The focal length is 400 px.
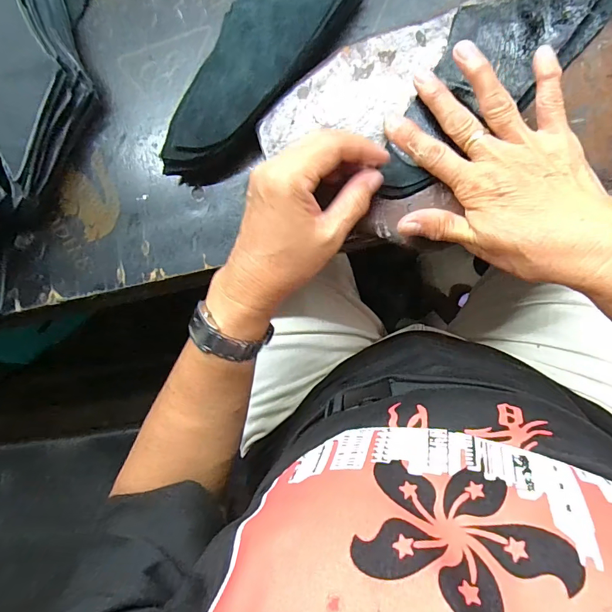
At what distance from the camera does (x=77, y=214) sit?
1.155 ft

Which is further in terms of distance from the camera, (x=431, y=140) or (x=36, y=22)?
(x=36, y=22)

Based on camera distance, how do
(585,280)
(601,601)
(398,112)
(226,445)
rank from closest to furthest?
(601,601) → (585,280) → (398,112) → (226,445)

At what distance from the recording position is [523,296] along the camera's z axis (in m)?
0.41

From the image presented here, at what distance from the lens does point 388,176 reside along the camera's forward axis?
0.29m

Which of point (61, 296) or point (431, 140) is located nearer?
point (431, 140)

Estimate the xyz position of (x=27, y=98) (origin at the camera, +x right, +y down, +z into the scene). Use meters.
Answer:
(-0.233, -0.176, 0.333)

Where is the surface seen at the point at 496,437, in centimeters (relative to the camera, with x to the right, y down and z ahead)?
(11.2, 7.6, 23.5)

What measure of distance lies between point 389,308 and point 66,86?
76.2 centimetres

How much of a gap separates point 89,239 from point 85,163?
0.219 ft

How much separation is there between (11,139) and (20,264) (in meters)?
0.11

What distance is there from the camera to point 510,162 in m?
0.24

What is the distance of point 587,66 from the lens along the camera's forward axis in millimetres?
267

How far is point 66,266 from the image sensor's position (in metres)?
0.36

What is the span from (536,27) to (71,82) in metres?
0.36

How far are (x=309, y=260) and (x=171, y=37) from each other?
0.25 meters

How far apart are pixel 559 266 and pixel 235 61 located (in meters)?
0.27

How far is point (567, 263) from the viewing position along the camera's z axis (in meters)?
0.23

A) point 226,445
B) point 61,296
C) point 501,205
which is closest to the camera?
point 501,205

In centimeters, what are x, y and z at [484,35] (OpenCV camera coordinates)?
(12.9, -19.6, 27.0)

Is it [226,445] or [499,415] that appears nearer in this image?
[499,415]

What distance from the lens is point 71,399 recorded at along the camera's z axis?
112.9 centimetres

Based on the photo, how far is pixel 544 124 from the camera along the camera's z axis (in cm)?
24.7
